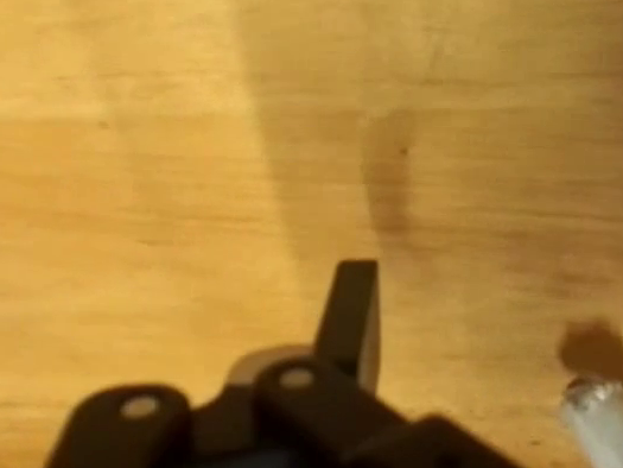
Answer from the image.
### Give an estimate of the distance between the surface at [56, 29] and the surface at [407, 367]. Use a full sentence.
A string stretched from the surface at [56, 29] to the surface at [407, 367] would measure 10.3 cm.

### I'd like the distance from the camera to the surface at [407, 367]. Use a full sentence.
From the lens, the surface at [407, 367] is about 20.1 cm away.

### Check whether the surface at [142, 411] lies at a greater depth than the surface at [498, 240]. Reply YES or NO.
NO

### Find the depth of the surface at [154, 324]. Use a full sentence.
The camera sees the surface at [154, 324] at a depth of 21.5 cm.

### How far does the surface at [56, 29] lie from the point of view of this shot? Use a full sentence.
In this image, the depth of the surface at [56, 29] is roughly 17.4 cm.

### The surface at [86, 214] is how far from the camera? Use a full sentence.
Along the camera's viewing axis, the surface at [86, 214] is 20.0 cm out.

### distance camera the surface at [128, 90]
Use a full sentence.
The distance between the lens and the surface at [128, 90] is 17.8 cm.

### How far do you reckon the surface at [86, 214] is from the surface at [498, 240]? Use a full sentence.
A string stretched from the surface at [86, 214] to the surface at [498, 240] would measure 9.0 cm.

